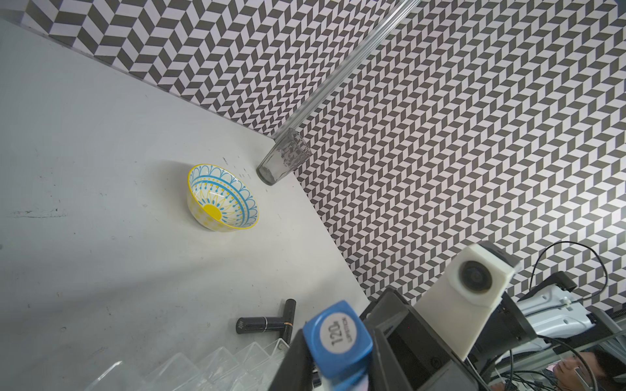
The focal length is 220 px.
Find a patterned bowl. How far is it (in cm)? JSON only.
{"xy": [220, 200], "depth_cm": 39.7}
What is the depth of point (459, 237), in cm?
66.6
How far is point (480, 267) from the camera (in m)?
0.158
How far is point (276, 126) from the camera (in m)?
0.802
